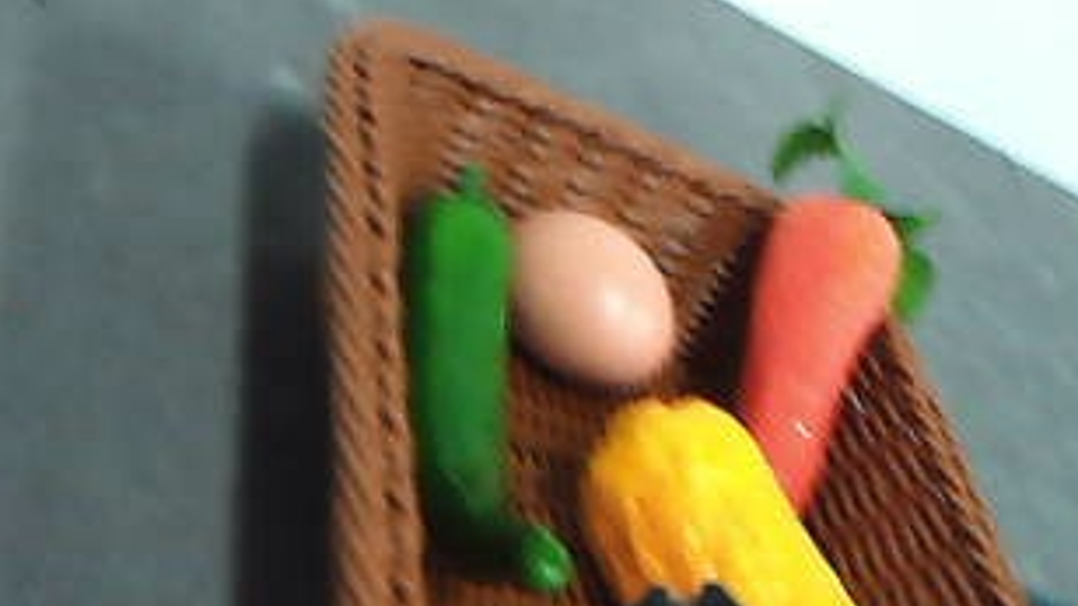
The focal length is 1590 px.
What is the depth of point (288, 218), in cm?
45.2
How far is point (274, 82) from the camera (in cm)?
50.3
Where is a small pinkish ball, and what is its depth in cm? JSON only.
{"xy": [586, 299], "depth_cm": 43.0}
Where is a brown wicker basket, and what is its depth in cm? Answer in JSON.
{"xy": [386, 565], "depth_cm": 28.4}
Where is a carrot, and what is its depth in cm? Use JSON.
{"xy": [810, 331], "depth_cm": 45.8}
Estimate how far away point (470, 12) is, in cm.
62.9
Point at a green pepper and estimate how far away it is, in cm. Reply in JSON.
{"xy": [470, 376], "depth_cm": 38.3}
